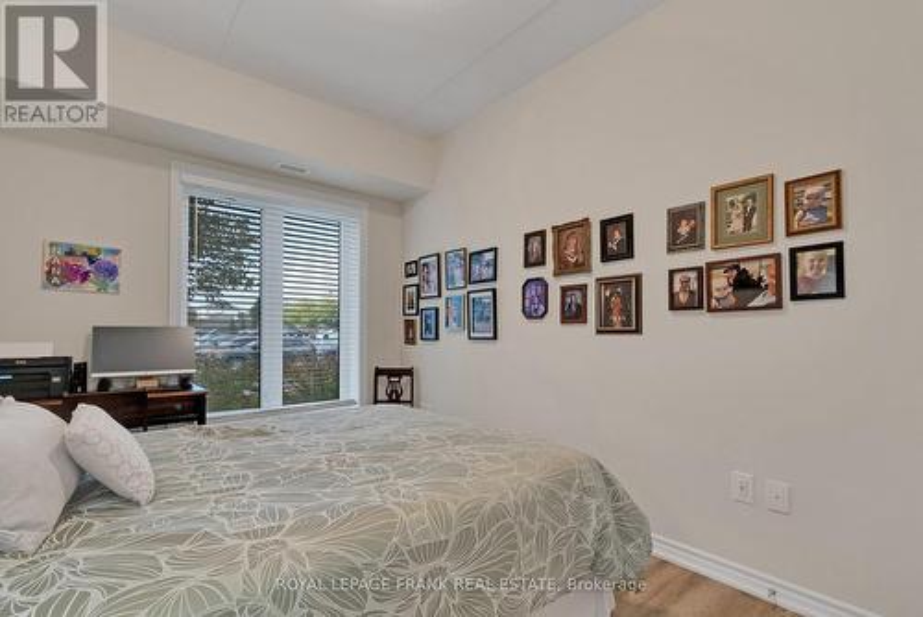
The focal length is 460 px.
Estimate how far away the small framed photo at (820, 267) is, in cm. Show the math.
Edges: (817, 244), (817, 300)
Physical span ≈ 21.9 cm
Span in pixels = 300 - 244 = 56 px
Distance from the camera = focal length · physical span / span in pixels = 460 · 21.9 / 56 = 179.9 cm
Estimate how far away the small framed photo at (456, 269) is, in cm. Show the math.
Edges: (455, 249), (455, 290)
Physical span ≈ 32.3 cm
Span in pixels = 290 - 249 = 41 px
Distance from the camera = focal length · physical span / span in pixels = 460 · 32.3 / 41 = 362.4 cm
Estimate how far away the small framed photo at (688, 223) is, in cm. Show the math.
Edges: (685, 204), (685, 251)
Physical span ≈ 22.4 cm
Span in pixels = 251 - 204 = 47 px
Distance from the camera = focal length · physical span / span in pixels = 460 · 22.4 / 47 = 219.2 cm
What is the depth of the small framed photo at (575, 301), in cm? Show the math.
Edges: (573, 284), (573, 324)
Physical span ≈ 23.6 cm
Span in pixels = 324 - 284 = 40 px
Distance from the camera = focal length · physical span / span in pixels = 460 · 23.6 / 40 = 271.4 cm
